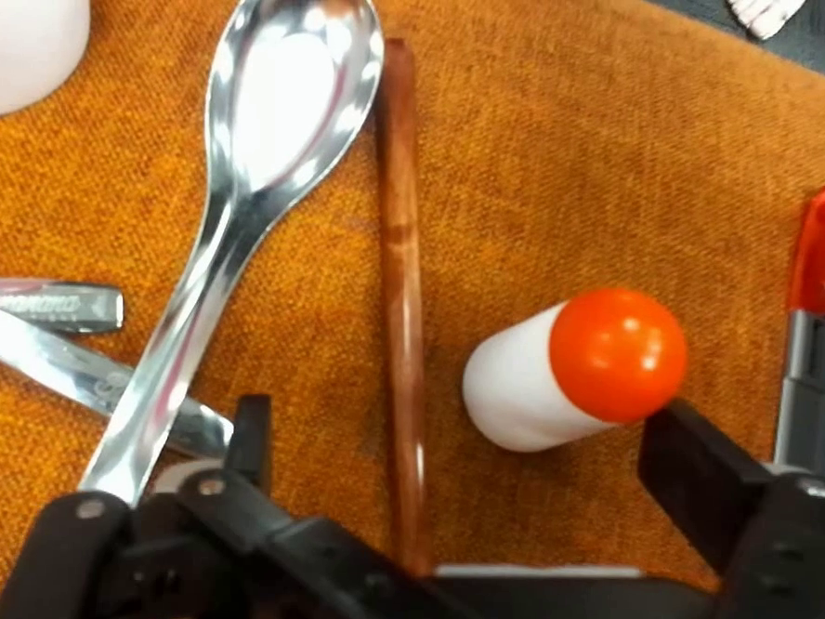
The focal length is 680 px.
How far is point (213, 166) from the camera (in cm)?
19.1
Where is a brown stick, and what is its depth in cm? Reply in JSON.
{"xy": [398, 89], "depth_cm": 20.5}
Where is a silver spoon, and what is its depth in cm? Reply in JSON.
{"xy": [299, 54], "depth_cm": 18.3}
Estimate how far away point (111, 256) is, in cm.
18.8
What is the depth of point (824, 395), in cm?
20.0
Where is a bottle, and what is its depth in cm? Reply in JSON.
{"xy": [571, 375], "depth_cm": 14.0}
